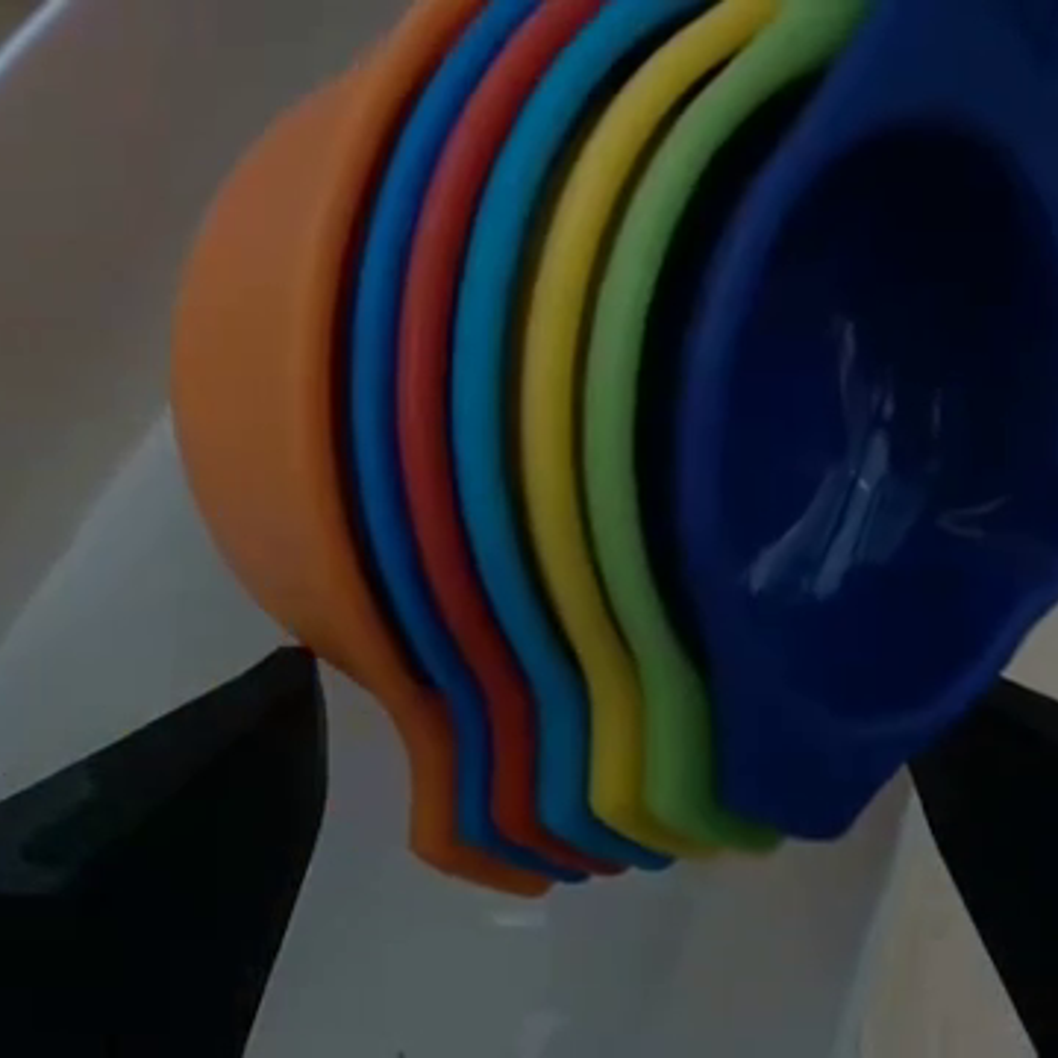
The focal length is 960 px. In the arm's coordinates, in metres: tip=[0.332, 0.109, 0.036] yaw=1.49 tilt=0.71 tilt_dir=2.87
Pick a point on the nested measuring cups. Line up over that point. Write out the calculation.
Nested measuring cups: pixel (633, 442)
Where the gripper would land: (641, 704)
Offset right in the image ≈ -0.013 m
Offset up in the image ≈ 0.009 m
Image right, in the arm's axes = (cos(yaw), sin(yaw)) = (cos(1.49), sin(1.49)) = (0.081, 0.997)
Image up, in the arm's axes = (-sin(yaw), cos(yaw)) = (-0.997, 0.081)
Move = offset right × image right + offset up × image up = -0.013 × (0.081, 0.997) + 0.009 × (-0.997, 0.081) = (-0.010, -0.012) m
Target = tip + move = (0.332, 0.109) + (-0.010, -0.012) = (0.322, 0.097) m
Length of the move = √((-0.010)² + (-0.012)²) = 0.016 m
Lined up already (within 0.02 m)? 0.016 < 0.02, so yes
